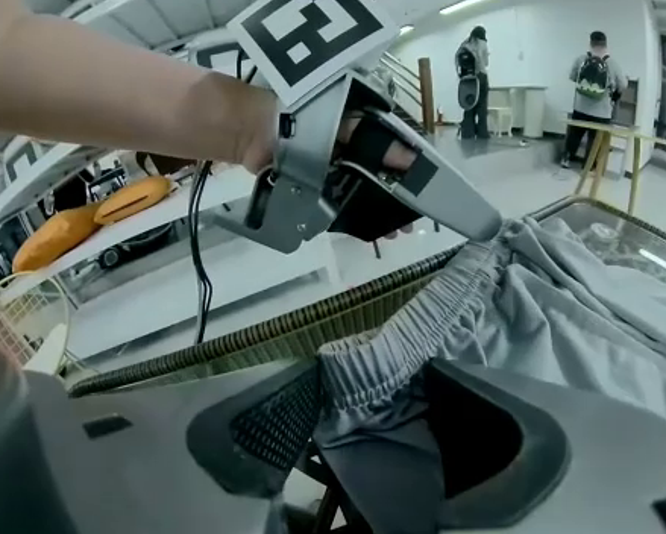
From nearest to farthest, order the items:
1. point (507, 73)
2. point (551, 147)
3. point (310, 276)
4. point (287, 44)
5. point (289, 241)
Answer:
point (287, 44) < point (289, 241) < point (310, 276) < point (551, 147) < point (507, 73)

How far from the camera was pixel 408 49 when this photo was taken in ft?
12.51

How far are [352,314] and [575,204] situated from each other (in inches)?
12.13

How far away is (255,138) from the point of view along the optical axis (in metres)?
0.14

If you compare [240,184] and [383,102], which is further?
[240,184]

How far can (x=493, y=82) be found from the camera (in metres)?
2.58

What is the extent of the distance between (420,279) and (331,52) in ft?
0.52

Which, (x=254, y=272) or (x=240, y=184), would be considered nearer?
(x=240, y=184)

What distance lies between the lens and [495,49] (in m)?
2.22

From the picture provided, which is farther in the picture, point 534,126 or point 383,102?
point 534,126

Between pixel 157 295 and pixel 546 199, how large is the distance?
2894mm

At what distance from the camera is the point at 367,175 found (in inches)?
4.74

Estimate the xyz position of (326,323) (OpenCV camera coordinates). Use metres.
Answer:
(-0.005, 0.041, 0.165)

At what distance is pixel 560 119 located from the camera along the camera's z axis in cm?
184.9

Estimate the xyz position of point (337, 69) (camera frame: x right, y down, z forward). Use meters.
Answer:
(-0.001, -0.091, 0.085)

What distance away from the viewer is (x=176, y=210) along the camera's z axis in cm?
76.0

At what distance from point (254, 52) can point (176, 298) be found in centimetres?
141.2

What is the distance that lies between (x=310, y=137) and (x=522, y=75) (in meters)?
4.43

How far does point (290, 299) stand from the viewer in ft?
3.97

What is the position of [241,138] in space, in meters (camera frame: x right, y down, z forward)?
(-0.062, -0.082, 0.135)

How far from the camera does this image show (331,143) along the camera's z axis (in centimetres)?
10.3

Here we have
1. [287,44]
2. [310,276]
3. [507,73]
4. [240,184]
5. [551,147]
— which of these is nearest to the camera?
[287,44]

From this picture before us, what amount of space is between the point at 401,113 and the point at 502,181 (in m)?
2.59
